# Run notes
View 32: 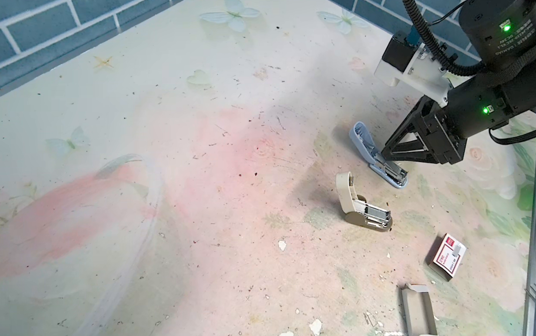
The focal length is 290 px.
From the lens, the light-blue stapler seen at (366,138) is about 44 centimetres away.
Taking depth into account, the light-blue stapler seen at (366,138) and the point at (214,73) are 26 centimetres apart.
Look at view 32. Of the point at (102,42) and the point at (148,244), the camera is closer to the point at (148,244).
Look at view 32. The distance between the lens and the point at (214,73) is 50 centimetres.
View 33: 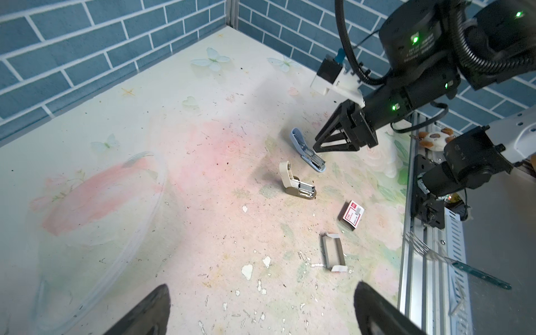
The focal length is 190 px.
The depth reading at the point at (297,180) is 38 centimetres.
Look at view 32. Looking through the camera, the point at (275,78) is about 51 centimetres away.
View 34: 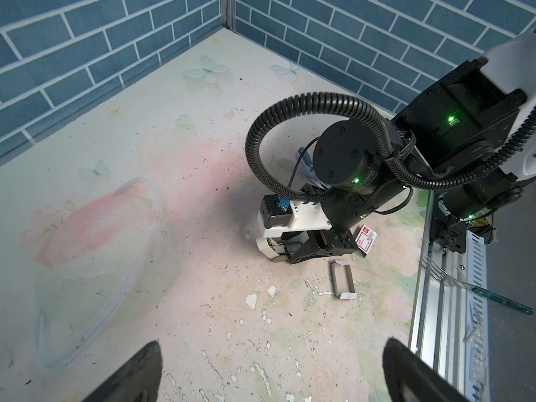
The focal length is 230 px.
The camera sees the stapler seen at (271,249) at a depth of 34 centimetres.
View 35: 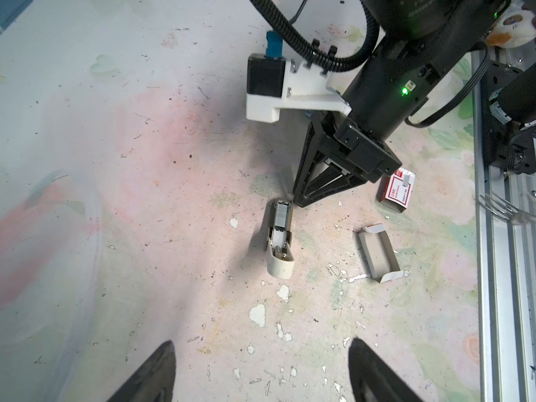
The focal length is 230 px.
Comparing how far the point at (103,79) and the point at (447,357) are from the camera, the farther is the point at (103,79).
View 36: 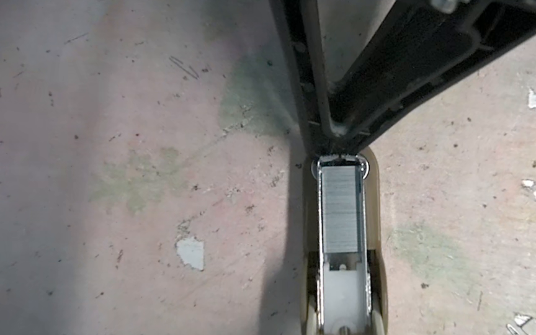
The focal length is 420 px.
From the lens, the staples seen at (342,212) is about 14 centimetres away.
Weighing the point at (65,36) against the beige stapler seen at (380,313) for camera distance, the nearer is the beige stapler seen at (380,313).
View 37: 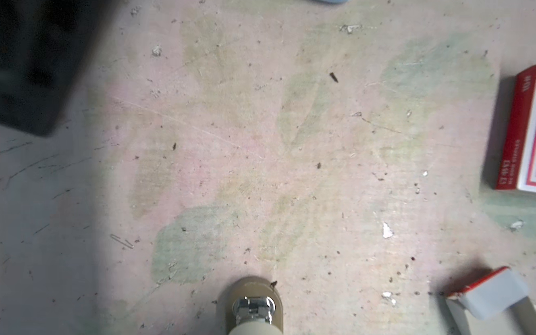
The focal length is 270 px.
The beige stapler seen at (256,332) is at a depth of 9 centimetres.
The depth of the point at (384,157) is 14 centimetres.
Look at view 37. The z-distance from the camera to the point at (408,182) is 13 centimetres.
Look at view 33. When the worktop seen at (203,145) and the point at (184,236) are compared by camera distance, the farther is the worktop seen at (203,145).
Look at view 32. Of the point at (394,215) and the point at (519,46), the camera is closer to the point at (519,46).
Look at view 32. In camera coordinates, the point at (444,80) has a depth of 31 centimetres.
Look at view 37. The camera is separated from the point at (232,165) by 13 centimetres.
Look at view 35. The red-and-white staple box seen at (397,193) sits 29 centimetres from the camera.
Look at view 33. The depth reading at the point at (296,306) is 29 centimetres.
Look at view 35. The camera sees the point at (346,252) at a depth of 27 centimetres.
